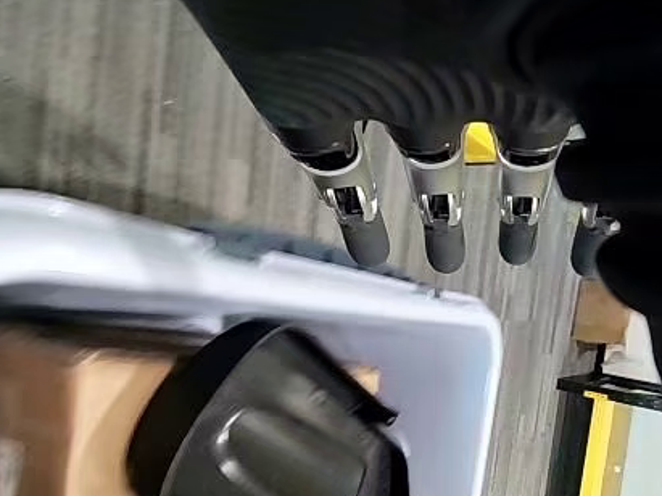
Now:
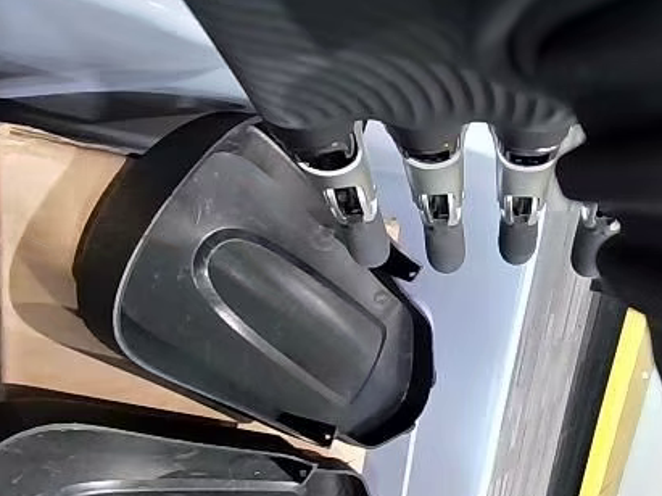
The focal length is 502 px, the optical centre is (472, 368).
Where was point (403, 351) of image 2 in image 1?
[381, 481]
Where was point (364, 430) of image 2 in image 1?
out of view
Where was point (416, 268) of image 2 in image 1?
[393, 414]
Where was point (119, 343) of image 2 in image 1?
out of view
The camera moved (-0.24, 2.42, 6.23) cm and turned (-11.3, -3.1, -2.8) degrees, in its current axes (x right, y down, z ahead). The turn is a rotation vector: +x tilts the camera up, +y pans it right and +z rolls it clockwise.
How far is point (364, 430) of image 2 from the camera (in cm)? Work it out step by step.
Match in image 1: out of view, so can't triangulate
Estimated depth ≈ 39.7 cm
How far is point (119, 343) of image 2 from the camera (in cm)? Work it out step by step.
Match in image 1: out of view, so can't triangulate
Estimated depth ≈ 19.8 cm
